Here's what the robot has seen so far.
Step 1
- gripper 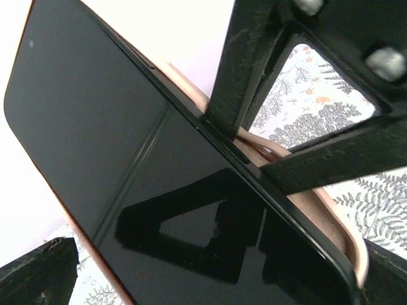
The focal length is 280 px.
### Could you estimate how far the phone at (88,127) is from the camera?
9.5 cm

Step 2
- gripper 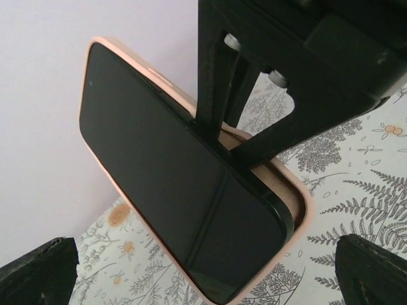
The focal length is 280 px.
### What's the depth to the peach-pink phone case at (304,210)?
11.1 cm

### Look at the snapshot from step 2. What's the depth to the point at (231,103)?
12.8 cm

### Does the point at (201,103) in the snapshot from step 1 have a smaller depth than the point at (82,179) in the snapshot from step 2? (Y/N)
Y

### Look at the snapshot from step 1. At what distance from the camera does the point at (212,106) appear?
7.8 cm

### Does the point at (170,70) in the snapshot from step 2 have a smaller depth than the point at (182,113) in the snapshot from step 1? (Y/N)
N

